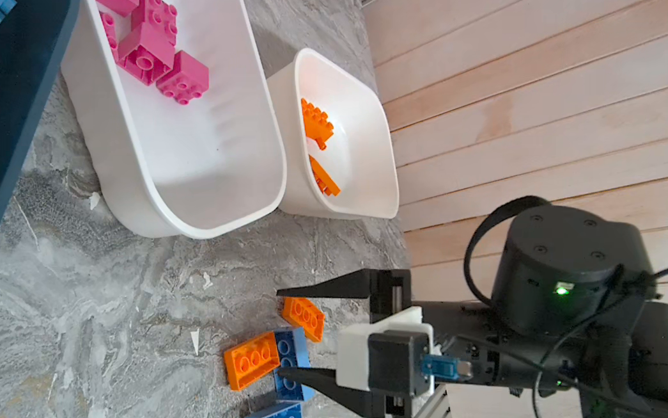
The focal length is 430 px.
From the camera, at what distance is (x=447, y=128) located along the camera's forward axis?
0.86 metres

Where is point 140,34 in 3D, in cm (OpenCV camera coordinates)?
(-14.2, -11.9, 30.1)

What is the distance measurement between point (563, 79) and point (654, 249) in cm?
27.3

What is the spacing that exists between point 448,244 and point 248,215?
0.60 metres

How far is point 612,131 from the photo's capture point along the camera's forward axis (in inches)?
30.01

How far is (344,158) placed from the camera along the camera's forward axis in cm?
63.2

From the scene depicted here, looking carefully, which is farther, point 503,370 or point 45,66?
point 503,370

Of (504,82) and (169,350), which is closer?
(169,350)

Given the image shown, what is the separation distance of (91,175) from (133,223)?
44 mm

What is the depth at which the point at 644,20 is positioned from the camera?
0.75 metres

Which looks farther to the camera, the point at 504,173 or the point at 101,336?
the point at 504,173

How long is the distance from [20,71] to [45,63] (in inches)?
0.96

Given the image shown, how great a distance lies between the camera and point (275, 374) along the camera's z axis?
1.353 feet

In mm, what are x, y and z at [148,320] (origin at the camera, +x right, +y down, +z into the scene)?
(-138, 77, 293)

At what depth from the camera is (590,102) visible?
0.77 metres

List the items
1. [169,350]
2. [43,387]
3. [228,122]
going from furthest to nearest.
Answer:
1. [228,122]
2. [169,350]
3. [43,387]

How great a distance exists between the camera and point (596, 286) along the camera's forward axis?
27.3cm

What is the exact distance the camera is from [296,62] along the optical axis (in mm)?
433

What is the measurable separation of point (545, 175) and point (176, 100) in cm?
64.3

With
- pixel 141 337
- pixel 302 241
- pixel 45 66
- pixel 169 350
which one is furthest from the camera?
pixel 302 241

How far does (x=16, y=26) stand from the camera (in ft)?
0.75

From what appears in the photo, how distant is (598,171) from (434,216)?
24.4cm

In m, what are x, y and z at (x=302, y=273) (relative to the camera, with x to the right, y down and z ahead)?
(-0.040, 0.071, 0.494)
